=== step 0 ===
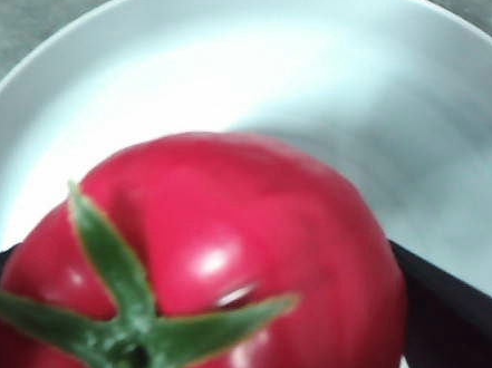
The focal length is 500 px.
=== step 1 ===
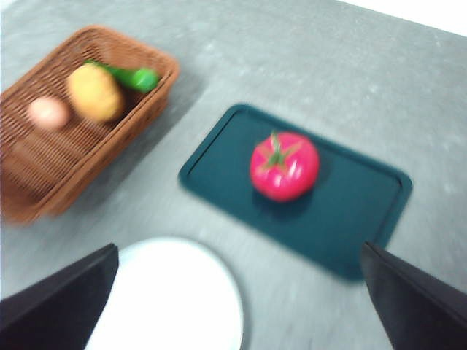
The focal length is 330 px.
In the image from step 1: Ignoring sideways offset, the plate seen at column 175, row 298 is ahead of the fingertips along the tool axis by 7.4 inches.
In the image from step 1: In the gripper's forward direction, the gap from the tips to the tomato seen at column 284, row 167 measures 9.2 inches.
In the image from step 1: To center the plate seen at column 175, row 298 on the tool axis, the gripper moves 2.8 inches left and 7.5 inches down.
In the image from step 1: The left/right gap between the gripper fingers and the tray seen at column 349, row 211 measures 5.2 inches right.
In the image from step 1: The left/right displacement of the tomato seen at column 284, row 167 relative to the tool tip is 1.9 inches right.
